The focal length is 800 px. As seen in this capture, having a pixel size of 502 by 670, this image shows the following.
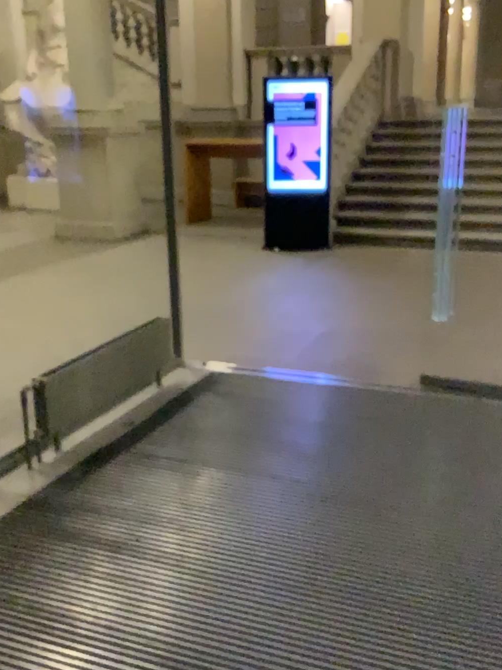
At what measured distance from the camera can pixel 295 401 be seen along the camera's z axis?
14.3 feet

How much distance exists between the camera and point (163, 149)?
4.81 meters

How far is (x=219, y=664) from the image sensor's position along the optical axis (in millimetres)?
2339

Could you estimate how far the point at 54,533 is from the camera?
3087 millimetres

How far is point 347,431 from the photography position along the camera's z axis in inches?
157

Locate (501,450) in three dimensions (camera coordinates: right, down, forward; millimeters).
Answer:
(1169, 539, 3739)

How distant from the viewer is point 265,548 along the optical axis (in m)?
2.96

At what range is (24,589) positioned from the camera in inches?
107

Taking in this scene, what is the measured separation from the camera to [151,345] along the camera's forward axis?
4658mm

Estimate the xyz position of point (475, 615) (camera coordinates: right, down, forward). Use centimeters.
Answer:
(71, 89, 254)

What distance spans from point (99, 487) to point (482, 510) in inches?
62.9

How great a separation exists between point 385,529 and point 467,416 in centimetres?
127

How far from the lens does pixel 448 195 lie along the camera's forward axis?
14.4ft

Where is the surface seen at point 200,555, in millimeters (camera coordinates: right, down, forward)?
(-182, 803, 2920)

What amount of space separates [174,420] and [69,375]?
59cm
